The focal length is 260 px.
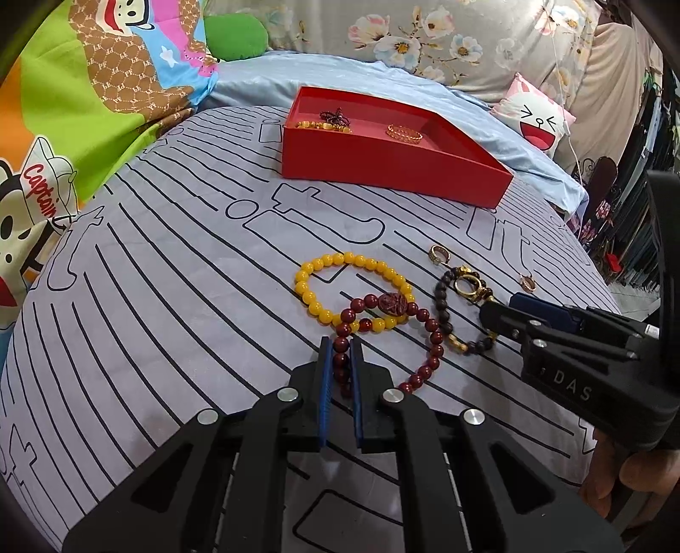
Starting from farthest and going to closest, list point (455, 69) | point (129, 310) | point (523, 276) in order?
point (455, 69) > point (523, 276) > point (129, 310)

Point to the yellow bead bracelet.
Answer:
[323,272]

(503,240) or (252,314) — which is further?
(503,240)

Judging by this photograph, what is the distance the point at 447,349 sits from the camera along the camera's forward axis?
0.14 meters

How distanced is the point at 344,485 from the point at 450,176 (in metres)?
0.26

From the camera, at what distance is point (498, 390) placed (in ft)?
0.41

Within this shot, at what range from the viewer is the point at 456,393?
122mm

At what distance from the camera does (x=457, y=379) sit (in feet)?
0.42

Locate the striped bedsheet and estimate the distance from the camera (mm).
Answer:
(169, 298), 126 mm

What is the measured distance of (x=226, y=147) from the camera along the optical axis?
250 mm

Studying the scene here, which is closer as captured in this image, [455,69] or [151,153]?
[151,153]

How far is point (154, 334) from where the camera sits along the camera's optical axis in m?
0.11

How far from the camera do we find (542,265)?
0.22 meters

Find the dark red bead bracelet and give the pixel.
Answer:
(429, 340)

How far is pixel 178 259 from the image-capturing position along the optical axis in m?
0.14

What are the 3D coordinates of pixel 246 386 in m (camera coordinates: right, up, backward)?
(-0.043, -0.051, -0.108)

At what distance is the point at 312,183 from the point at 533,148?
0.99 meters

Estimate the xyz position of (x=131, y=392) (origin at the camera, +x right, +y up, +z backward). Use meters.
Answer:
(-0.102, -0.057, -0.088)

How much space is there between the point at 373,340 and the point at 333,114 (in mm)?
353

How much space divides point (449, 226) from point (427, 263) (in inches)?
2.37
